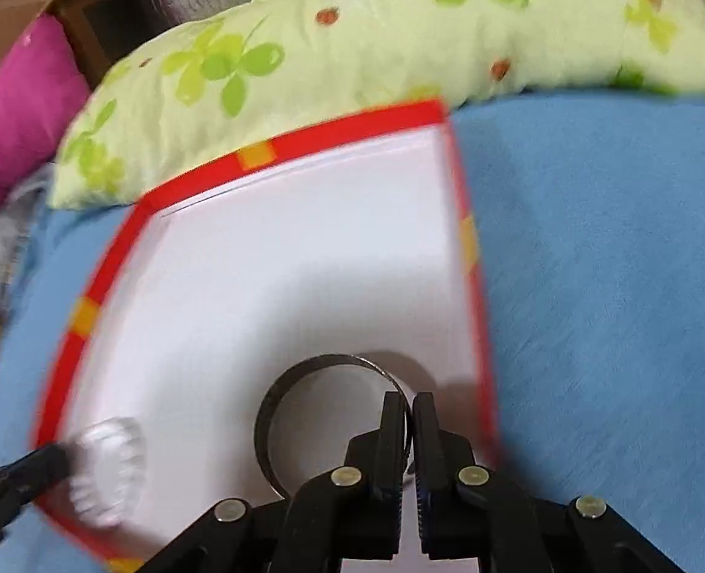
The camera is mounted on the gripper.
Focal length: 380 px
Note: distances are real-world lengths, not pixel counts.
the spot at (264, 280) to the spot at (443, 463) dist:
14.4 centimetres
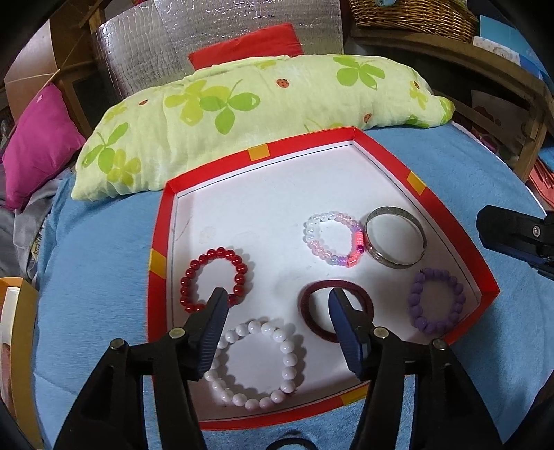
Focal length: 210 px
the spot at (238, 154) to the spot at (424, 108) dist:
36.2 centimetres
